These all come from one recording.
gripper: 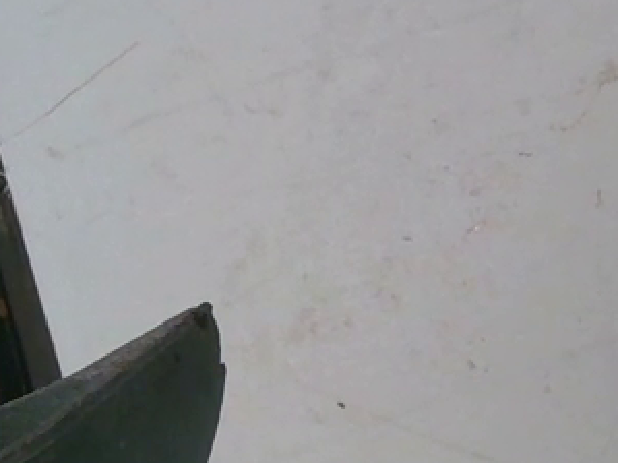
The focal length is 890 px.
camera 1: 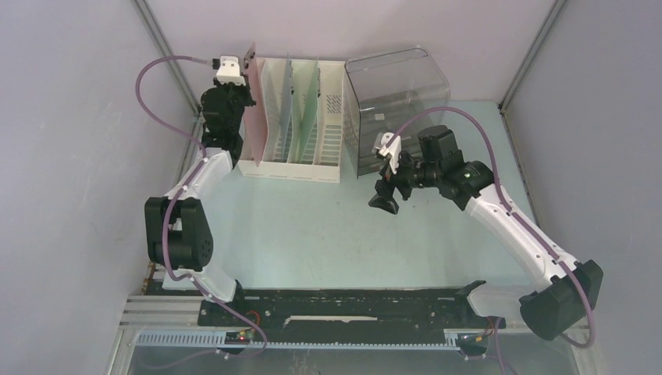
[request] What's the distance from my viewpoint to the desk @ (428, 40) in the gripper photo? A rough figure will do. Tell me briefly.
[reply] Depth: 39 cm.
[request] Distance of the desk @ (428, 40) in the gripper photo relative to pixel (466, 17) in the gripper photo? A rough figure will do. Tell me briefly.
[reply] Just about 2 cm.
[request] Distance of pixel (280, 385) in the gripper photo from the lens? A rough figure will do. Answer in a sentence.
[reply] Pixel (280, 385) in the gripper photo sits about 39 cm away.
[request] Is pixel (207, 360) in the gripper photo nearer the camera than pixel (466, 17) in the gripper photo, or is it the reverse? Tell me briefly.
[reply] Looks like pixel (207, 360) in the gripper photo.
